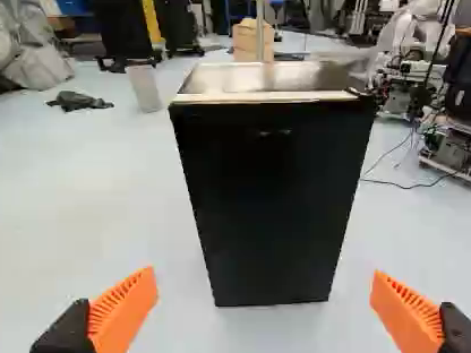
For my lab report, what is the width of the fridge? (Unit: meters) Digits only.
0.45
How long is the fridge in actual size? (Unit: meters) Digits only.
0.84
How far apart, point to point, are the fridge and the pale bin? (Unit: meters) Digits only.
2.51
